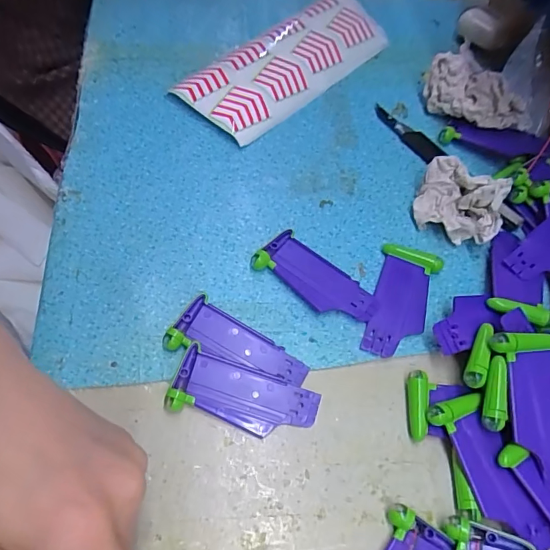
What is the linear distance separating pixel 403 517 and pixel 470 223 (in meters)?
0.22

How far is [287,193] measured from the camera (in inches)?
14.55

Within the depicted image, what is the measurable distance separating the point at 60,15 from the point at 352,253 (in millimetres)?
447

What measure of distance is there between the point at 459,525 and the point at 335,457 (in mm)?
74

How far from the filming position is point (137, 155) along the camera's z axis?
0.37 metres

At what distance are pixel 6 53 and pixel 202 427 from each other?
526mm

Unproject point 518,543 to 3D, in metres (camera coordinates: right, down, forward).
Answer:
(0.130, 0.145, 0.240)

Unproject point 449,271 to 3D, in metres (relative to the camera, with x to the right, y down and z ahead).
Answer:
(0.131, -0.002, 0.347)

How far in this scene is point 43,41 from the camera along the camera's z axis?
0.53 meters

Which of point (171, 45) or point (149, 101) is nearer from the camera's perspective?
point (149, 101)

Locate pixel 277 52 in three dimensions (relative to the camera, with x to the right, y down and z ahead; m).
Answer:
(0.001, -0.204, 0.426)

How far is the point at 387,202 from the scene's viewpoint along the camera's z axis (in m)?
0.38

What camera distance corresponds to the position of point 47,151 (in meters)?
0.61

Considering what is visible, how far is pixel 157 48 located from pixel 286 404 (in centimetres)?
36.0

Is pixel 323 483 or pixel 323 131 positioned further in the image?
pixel 323 131

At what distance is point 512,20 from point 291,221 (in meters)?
0.30

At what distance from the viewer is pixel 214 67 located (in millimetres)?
413

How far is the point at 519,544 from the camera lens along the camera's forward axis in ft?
0.79

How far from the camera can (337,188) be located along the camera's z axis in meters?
0.38

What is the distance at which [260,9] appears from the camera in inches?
19.00

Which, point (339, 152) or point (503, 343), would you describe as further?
point (339, 152)

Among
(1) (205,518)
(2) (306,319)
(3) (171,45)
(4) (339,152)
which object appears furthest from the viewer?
(3) (171,45)

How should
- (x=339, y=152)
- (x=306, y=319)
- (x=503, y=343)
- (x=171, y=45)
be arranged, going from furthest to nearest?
(x=171, y=45) → (x=339, y=152) → (x=306, y=319) → (x=503, y=343)
